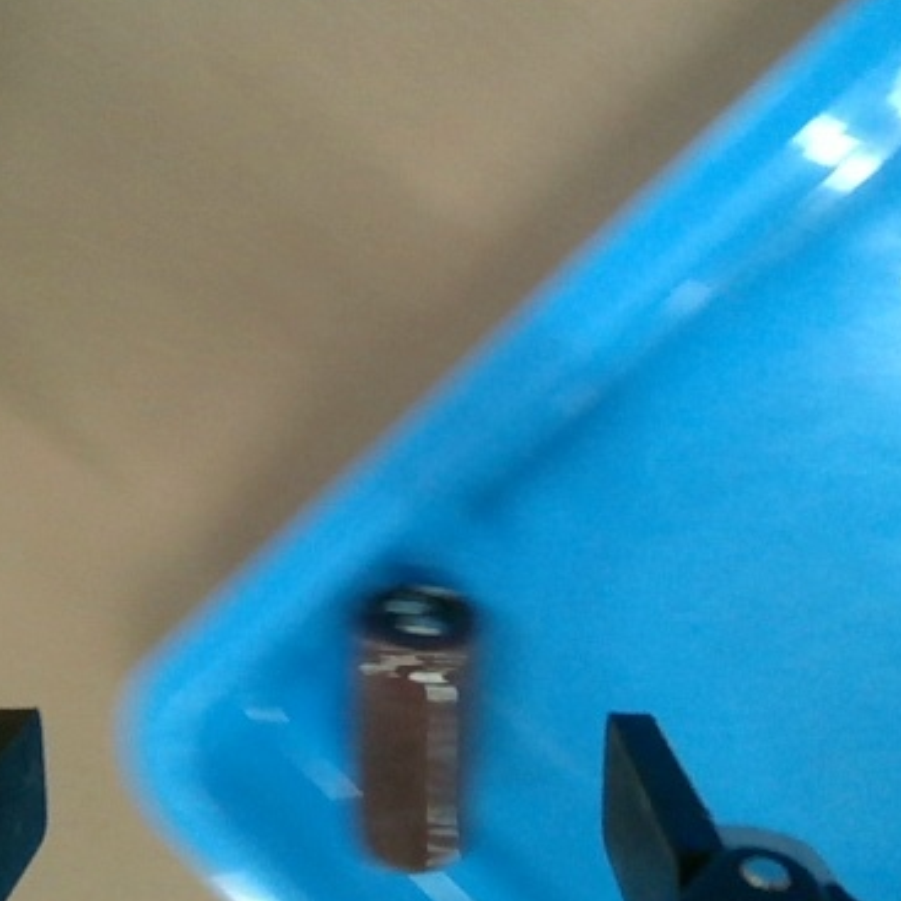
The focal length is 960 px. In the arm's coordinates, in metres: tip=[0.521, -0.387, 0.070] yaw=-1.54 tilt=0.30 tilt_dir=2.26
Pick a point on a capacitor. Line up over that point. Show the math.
Capacitor: pixel (413, 727)
Where the gripper would land: (373, 662)
Offset right in the picture ≈ 0.009 m
Offset up in the picture ≈ -0.014 m
Picture right, in the arm's axes = (cos(yaw), sin(yaw)) = (cos(-1.54), sin(-1.54)) = (0.031, -1.000)
Picture up, in the arm's axes = (-sin(yaw), cos(yaw)) = (1.000, 0.031)
Move = offset right × picture right + offset up × picture up = 0.009 × (0.031, -1.000) + (-0.014) × (1.000, 0.031) = (-0.014, -0.009) m
Target = tip + move = (0.521, -0.387) + (-0.014, -0.009) = (0.507, -0.396) m
Length of the move = √((-0.014)² + (-0.009)²) = 0.017 m
Lined up before the move (within 0.02 m)? 0.017 < 0.02, so yes
